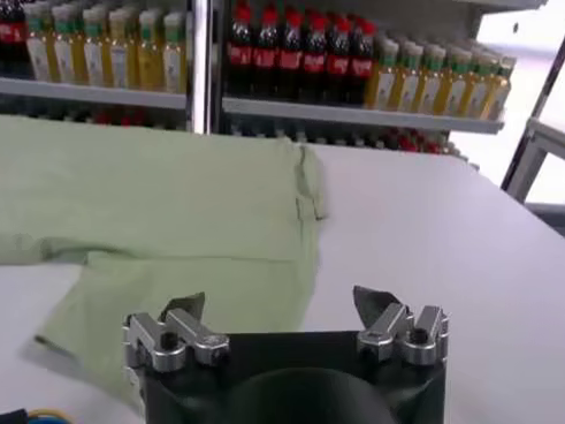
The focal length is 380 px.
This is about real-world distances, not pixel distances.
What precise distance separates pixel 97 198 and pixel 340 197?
0.290m

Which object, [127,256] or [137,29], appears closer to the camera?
[127,256]

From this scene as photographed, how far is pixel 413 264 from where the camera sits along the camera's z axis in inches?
15.17

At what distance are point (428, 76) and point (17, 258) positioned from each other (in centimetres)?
114.2

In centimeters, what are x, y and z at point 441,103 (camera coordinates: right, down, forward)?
(48.7, -33.3, 118.1)

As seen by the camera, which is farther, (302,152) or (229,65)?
(229,65)

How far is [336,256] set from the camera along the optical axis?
381 mm

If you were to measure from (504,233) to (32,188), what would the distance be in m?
0.551

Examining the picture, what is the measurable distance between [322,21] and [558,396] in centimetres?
104.3

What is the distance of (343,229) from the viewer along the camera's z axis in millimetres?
427

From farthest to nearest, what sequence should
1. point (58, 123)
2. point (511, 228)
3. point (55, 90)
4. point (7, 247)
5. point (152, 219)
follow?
point (55, 90) → point (58, 123) → point (511, 228) → point (152, 219) → point (7, 247)

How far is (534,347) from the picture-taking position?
12.02 inches

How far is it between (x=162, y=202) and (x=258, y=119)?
1.002m

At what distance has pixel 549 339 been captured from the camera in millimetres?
315

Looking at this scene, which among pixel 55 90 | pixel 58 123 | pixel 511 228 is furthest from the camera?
pixel 55 90

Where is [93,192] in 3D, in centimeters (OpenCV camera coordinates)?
(-21.4, -2.1, 42.5)

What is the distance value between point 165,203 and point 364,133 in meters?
1.130

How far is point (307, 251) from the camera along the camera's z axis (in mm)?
375

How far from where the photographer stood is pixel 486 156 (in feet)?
6.089

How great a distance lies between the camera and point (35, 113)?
126.6 centimetres

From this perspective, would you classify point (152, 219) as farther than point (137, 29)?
No

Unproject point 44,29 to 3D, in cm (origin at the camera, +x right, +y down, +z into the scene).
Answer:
(-64.3, -49.2, 101.0)

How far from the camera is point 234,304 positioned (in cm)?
30.1
